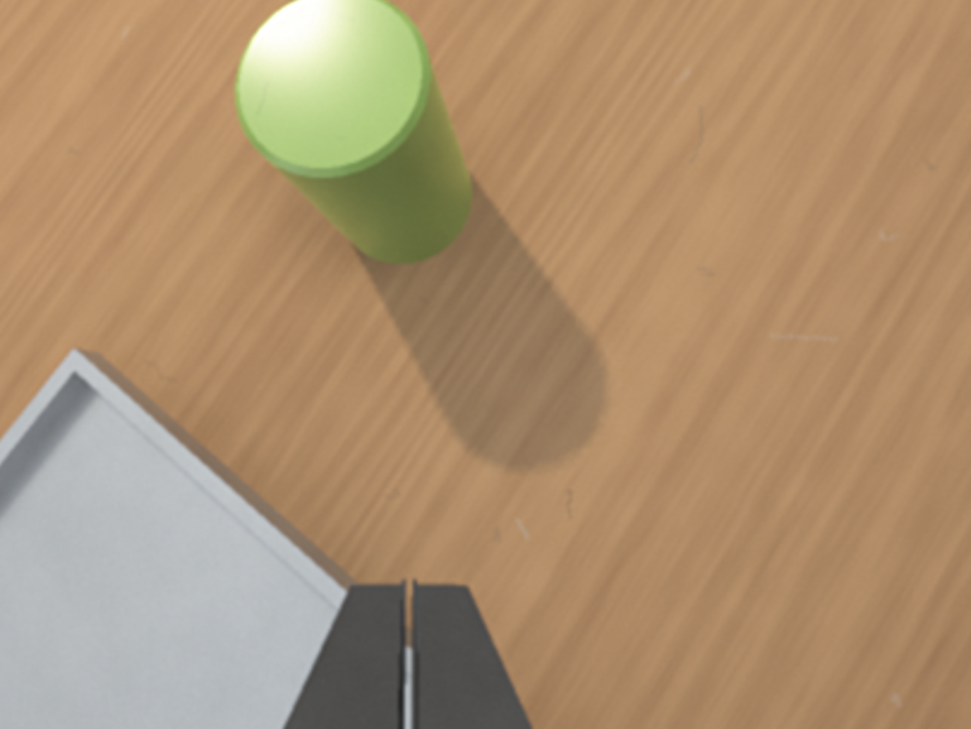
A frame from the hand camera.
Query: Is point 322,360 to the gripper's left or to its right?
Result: left
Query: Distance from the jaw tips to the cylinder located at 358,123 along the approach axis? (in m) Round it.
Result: about 0.03 meters
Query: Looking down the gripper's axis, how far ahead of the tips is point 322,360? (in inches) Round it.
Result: about 3 inches
